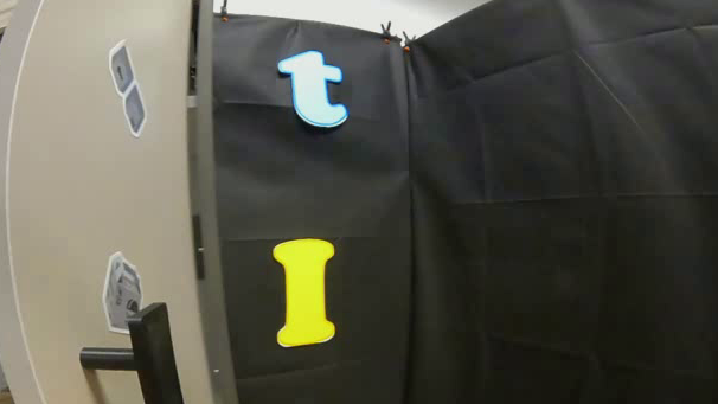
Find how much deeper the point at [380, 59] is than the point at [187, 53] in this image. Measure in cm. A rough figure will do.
roughly 91 cm
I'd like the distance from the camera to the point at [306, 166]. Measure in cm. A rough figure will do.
roughly 107 cm
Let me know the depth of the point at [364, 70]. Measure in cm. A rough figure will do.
roughly 121 cm
